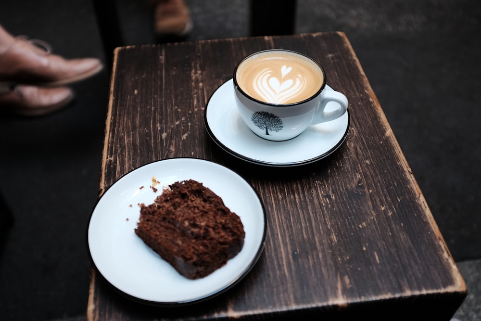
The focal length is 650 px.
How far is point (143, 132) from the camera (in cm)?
71.5
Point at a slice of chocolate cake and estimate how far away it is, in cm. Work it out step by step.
Pixel: (191, 228)
Endpoints: (141, 204), (238, 252)
Span in pixels = √((238 − 141)² + (252 − 204)²) = 108 px
Physical span ≈ 9.8 cm
Depth = focal length × physical span / span in pixels = 650 × 9.8 / 108 = 59.0 cm
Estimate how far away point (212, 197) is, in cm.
60.7
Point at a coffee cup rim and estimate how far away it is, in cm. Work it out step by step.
Pixel: (279, 104)
Endpoints: (232, 78), (325, 82)
Span in pixels = √((325 − 232)² + (82 − 78)²) = 93 px
Physical span ≈ 9.1 cm
Depth = focal length × physical span / span in pixels = 650 × 9.1 / 93 = 63.6 cm
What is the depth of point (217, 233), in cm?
58.2
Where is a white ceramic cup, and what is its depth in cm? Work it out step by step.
Pixel: (279, 86)
Endpoints: (233, 82), (347, 109)
Span in pixels = √((347 − 233)² + (109 − 82)²) = 117 px
Physical span ≈ 11.8 cm
Depth = focal length × physical span / span in pixels = 650 × 11.8 / 117 = 65.6 cm
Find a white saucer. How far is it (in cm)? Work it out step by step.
Pixel: (146, 262)
Endpoints: (90, 253), (263, 210)
Span in pixels = √((263 − 90)² + (253 − 210)²) = 178 px
Physical span ≈ 16.1 cm
Depth = focal length × physical span / span in pixels = 650 × 16.1 / 178 = 58.8 cm
